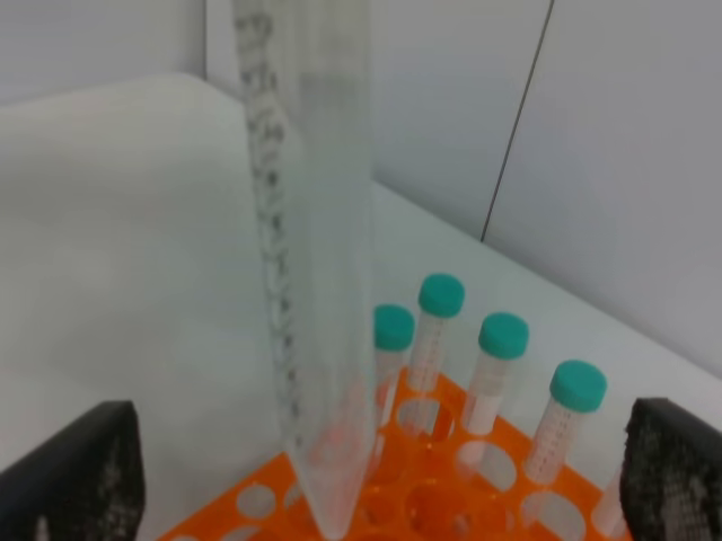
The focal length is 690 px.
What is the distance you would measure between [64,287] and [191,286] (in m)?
0.082

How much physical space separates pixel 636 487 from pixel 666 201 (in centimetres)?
39.7

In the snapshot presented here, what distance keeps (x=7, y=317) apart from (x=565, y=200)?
1.298 feet

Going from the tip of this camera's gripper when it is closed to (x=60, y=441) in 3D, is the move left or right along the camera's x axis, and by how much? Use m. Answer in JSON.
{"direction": "left", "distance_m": 0.046}

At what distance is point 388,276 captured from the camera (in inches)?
20.79

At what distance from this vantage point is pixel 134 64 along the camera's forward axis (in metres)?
0.732

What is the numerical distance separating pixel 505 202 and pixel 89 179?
13.52 inches

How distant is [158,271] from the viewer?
496 millimetres

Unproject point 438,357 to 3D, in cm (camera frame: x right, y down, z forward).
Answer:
(3.9, 4.5, 36.0)

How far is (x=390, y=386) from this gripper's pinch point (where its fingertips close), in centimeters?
21.6

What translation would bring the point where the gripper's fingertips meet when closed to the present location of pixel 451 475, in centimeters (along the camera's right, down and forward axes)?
(4.0, 6.9, 21.5)

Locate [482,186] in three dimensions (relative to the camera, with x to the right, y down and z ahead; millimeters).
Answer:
(99, -71, 573)

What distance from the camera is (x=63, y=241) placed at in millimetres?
504

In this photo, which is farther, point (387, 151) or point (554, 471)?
point (387, 151)

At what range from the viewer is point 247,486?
30.2 centimetres

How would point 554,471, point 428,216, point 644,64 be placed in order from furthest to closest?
point 428,216 → point 644,64 → point 554,471

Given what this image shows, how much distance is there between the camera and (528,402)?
17.49 inches

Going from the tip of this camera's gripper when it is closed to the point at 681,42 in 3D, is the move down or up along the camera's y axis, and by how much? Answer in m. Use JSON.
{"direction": "up", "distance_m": 0.171}

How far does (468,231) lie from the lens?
60.1 centimetres

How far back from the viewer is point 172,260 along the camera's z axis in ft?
1.664

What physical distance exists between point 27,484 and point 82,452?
1.1 cm

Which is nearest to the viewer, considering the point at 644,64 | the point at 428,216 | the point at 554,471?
the point at 554,471

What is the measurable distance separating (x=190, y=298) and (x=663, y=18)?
35.6 centimetres

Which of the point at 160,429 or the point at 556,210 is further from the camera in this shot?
the point at 556,210

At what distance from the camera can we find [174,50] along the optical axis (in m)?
0.756

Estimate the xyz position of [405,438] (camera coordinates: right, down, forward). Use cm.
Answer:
(2.1, 8.4, 34.4)

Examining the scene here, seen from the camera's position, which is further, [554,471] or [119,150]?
[119,150]
